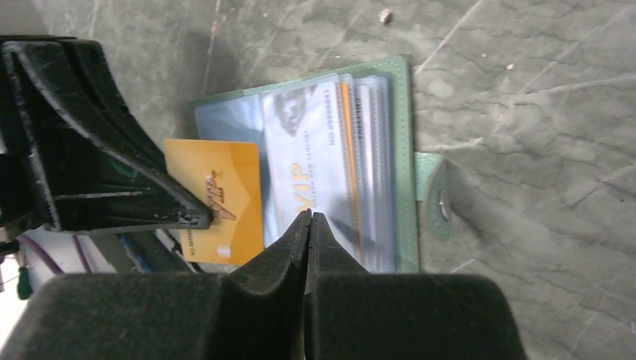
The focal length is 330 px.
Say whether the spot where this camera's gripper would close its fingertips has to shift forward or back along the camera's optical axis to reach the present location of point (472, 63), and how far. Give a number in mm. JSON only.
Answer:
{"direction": "back", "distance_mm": 25}

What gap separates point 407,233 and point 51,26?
1.581 feet

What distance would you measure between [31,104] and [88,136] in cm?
2.7

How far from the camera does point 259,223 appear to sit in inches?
7.73

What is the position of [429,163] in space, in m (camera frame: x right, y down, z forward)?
(0.045, -0.006, 0.140)

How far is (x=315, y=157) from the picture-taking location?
0.16 m

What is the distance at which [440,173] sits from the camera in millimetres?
131

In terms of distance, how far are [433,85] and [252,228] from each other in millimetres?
129

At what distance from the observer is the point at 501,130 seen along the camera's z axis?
12.2cm

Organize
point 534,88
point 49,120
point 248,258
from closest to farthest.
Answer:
point 534,88 → point 49,120 → point 248,258

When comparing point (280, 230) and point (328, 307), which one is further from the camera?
point (280, 230)

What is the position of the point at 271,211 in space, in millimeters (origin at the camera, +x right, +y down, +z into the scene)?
(-31, 20, 193)

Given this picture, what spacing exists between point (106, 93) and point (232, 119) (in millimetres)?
70

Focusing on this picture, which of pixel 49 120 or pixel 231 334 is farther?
pixel 49 120

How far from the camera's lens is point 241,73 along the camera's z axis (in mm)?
202

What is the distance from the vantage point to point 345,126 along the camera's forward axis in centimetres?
14.4

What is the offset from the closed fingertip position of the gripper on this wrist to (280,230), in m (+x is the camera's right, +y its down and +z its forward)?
(-0.019, 0.011, 0.037)

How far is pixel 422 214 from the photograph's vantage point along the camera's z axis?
147 millimetres

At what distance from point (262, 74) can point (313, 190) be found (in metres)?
0.08

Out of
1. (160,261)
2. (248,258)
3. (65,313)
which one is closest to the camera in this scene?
(65,313)

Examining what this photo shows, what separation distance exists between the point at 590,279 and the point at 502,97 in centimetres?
7.2

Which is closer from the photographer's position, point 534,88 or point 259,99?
point 534,88

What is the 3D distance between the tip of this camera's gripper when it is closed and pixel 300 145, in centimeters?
3.8

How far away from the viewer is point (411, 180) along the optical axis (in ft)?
0.47

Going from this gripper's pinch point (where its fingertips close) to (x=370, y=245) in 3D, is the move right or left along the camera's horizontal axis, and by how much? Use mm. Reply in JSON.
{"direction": "right", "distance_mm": 27}

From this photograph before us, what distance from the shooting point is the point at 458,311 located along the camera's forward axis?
0.03 metres

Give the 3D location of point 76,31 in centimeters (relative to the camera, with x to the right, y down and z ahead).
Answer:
(-26.5, -15.7, 34.6)
